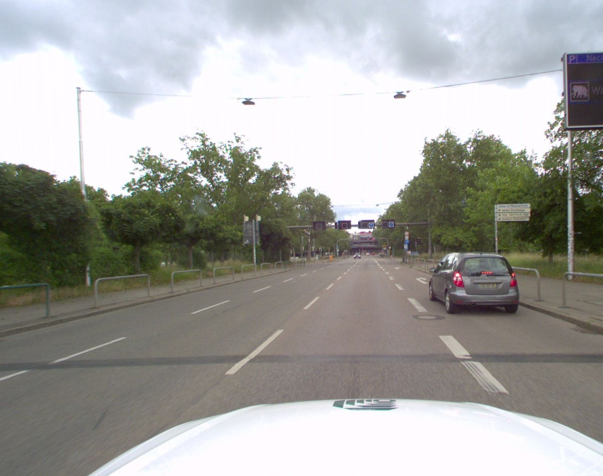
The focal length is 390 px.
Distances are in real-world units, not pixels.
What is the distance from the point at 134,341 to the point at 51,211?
9.18 m

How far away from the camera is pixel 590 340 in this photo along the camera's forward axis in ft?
19.3

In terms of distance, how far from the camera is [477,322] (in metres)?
7.82

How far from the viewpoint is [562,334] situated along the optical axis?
6385mm

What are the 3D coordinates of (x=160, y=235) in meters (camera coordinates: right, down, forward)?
(-7.54, -0.11, 22.90)

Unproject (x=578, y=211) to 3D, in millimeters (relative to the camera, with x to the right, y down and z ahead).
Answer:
(13901, -1325, 17475)

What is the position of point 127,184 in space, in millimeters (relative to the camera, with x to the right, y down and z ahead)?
(-18124, -5587, 45031)

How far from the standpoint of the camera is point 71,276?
59.1 feet

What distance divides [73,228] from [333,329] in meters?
13.6

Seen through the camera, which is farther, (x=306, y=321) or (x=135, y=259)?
(x=135, y=259)

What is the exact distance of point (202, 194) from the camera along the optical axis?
147ft

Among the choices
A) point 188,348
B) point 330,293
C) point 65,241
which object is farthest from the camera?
point 65,241

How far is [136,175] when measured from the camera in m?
44.8

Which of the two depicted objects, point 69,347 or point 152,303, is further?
point 152,303

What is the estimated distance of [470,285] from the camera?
8401 millimetres

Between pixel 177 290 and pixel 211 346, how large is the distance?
1232cm

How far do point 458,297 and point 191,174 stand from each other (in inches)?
1772

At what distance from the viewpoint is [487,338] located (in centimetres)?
624

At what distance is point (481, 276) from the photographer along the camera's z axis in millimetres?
8353

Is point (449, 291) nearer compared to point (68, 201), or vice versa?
point (449, 291)

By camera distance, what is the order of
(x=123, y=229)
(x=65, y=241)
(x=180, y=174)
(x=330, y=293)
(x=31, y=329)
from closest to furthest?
(x=31, y=329) → (x=330, y=293) → (x=65, y=241) → (x=123, y=229) → (x=180, y=174)

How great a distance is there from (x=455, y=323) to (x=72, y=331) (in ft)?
28.8

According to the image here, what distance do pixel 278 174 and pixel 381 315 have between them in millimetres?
33816
